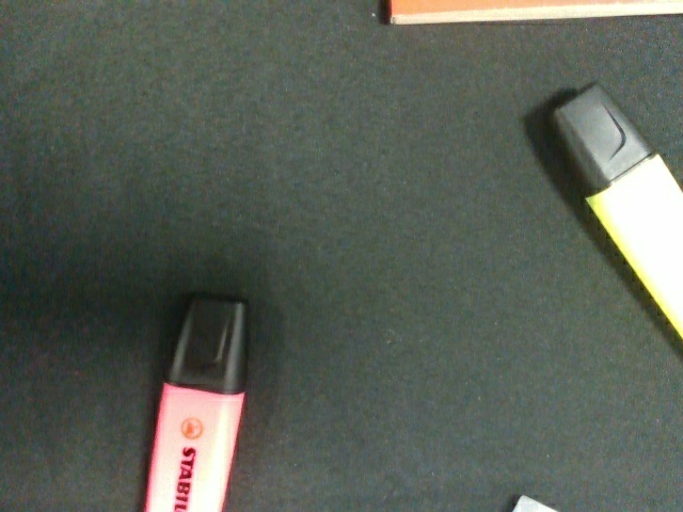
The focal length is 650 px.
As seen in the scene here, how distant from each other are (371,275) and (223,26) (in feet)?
0.33

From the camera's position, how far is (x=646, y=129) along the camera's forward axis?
22.6cm

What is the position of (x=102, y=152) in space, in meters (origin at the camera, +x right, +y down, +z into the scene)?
(-0.084, -0.037, 0.229)

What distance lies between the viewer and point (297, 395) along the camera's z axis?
228mm

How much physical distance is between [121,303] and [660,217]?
7.24 inches

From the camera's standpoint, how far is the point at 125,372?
0.23 m

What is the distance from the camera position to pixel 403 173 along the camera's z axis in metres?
0.23

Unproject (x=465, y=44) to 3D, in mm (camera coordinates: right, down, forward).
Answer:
(43, -74, 227)

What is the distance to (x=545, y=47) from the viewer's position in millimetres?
226

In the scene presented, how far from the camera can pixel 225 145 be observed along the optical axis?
0.23 m

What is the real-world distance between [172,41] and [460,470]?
0.18 m

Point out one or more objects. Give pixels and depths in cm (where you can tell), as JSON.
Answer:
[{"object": "pink highlighter", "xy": [204, 427], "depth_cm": 21.3}, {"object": "red book", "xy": [533, 10]}, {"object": "white book", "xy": [533, 504]}, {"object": "yellow highlighter", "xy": [630, 204], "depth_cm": 21.4}]

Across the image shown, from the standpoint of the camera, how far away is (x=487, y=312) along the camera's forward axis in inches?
8.96

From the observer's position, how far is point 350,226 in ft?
0.75

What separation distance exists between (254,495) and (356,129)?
133 millimetres
